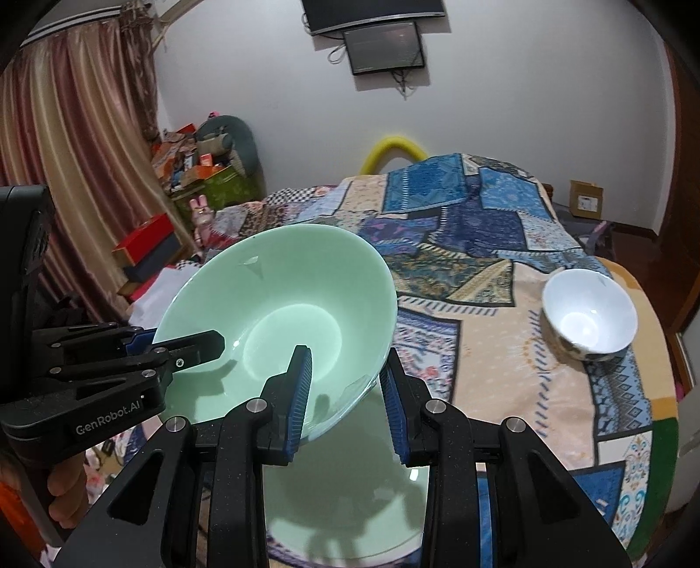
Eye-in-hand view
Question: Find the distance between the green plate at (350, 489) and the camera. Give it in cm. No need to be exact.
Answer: Looks like 19cm.

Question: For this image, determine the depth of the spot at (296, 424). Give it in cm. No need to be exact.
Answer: The camera is 8cm from the spot at (296, 424).

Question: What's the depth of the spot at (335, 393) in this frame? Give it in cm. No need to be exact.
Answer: About 13cm.

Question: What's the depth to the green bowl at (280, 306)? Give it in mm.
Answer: The green bowl at (280, 306) sits about 187mm away.

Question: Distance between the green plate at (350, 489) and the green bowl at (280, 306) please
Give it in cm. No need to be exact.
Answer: They're about 17cm apart.

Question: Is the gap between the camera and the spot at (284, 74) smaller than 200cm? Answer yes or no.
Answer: Yes

